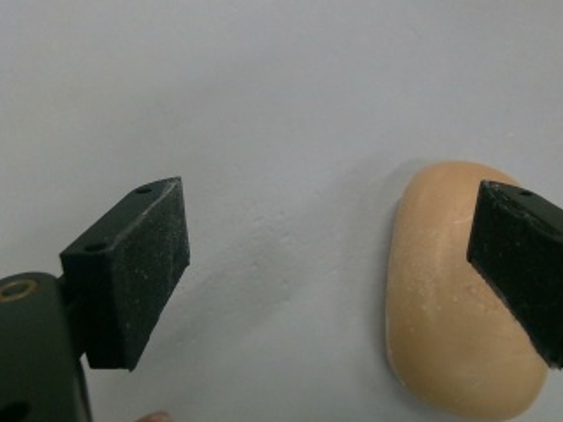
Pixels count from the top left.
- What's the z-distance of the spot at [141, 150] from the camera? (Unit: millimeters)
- Approx. 157 mm.
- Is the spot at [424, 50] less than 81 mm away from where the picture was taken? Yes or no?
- No.
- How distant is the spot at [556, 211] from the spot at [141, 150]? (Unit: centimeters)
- Approx. 14.2 cm.
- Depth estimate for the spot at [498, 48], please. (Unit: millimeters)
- Approx. 199 mm.
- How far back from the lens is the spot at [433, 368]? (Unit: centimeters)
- Approx. 11.7 cm.
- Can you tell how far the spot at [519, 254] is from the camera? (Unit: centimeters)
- Approx. 8.3 cm.
